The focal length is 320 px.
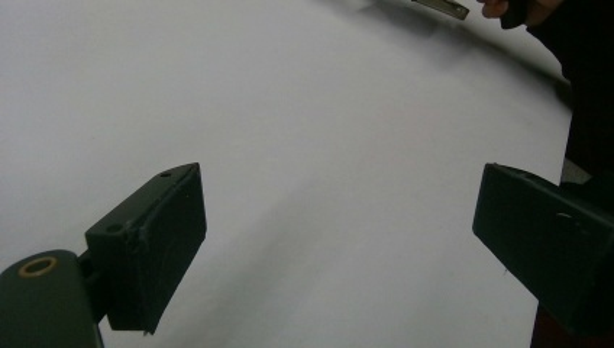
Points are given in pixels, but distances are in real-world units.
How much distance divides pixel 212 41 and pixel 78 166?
14.1cm

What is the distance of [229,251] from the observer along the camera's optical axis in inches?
6.02

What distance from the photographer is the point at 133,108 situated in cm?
18.8

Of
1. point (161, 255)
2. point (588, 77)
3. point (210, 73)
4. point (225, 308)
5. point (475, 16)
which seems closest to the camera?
point (161, 255)

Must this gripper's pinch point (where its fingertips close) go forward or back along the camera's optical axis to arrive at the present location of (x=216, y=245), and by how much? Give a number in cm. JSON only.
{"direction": "forward", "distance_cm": 4.2}

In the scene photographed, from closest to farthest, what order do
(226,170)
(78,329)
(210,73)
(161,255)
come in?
(78,329) → (161,255) → (226,170) → (210,73)

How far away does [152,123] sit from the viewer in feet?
0.606

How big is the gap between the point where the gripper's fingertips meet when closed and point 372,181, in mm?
102

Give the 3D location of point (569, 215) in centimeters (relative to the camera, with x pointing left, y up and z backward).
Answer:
(-5.9, -0.9, -7.1)

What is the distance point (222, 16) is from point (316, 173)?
0.567 ft

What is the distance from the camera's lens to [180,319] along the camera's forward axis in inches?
5.12

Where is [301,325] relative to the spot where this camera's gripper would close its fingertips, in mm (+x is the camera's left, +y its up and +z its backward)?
(12, -67, -31)

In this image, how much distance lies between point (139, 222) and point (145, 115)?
14.5 cm

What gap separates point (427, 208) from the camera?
0.208 m

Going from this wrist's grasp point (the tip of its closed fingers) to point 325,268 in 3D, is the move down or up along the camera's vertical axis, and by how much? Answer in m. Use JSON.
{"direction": "down", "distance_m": 0.047}

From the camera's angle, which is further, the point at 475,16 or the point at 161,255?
the point at 475,16

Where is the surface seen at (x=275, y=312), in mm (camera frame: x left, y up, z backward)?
(14, -63, -143)

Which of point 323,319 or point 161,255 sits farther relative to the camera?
point 323,319

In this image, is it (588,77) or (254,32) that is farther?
(588,77)

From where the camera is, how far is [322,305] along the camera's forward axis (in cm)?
15.1

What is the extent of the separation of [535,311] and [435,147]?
124 mm

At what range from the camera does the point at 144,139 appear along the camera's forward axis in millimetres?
177

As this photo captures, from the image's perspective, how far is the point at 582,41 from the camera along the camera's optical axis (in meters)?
0.317

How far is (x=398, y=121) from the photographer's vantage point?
0.254 metres

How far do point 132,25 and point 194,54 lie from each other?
0.170 feet

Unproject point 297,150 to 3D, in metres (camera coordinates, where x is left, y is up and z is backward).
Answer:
(0.006, 0.016, -0.205)

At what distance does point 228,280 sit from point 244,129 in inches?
3.80
